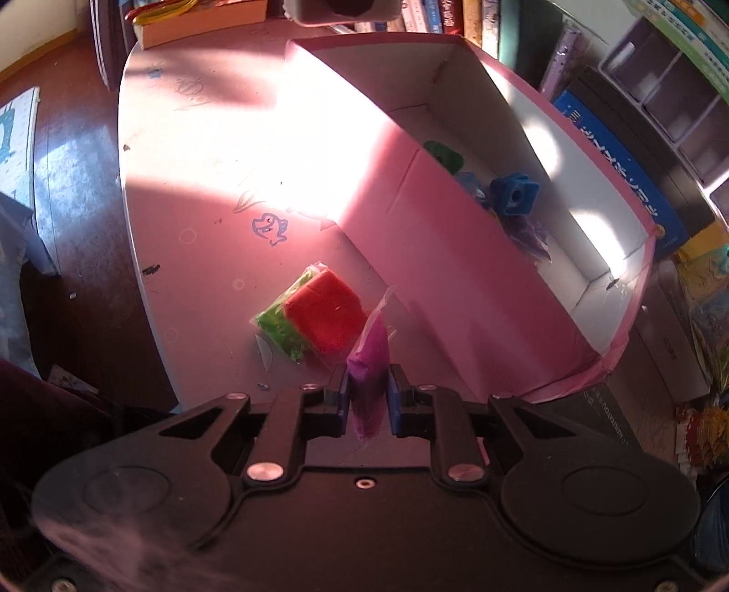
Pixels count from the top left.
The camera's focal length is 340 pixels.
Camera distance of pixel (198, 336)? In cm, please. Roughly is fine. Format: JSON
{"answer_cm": 20}
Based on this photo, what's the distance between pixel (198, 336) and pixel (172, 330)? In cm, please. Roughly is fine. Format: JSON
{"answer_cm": 2}
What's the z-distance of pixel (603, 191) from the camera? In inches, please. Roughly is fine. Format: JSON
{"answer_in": 10}
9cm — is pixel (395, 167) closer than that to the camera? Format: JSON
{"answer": false}
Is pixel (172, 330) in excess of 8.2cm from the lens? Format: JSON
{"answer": true}
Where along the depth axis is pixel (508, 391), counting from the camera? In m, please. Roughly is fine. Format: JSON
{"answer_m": 0.20}
